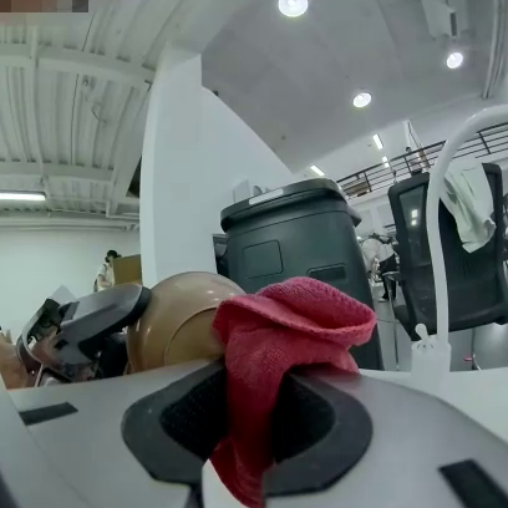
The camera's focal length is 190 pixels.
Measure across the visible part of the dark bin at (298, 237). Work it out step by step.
True size ≈ 51.9 cm
Opposite edges: (227, 260), (356, 242)
Size in the image = √((356 − 227)² + (260 − 242)²) = 130 px
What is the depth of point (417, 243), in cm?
58.0
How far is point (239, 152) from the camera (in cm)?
238.1
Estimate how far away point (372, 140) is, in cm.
423.1
